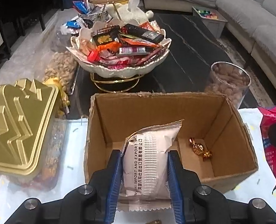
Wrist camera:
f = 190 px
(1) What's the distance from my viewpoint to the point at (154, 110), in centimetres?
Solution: About 32.1 cm
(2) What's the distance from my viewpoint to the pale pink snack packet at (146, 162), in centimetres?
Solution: About 10.7 cm
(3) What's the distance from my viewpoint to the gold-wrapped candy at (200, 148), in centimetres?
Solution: About 36.7 cm
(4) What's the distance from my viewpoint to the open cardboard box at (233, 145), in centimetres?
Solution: About 28.1 cm
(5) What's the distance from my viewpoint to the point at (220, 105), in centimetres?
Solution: About 31.7 cm
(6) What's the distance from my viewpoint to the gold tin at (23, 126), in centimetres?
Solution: About 27.1 cm
